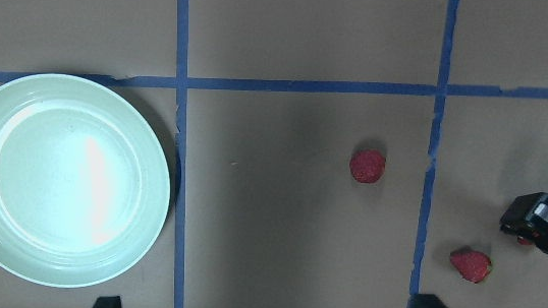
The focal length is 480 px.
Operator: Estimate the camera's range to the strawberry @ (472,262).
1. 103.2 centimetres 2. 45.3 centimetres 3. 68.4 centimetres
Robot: 2
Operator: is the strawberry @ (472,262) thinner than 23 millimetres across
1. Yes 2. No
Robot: 2
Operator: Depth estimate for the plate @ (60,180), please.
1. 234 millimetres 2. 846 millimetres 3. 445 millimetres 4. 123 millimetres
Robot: 3
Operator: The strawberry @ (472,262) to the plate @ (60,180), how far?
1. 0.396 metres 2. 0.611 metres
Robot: 1
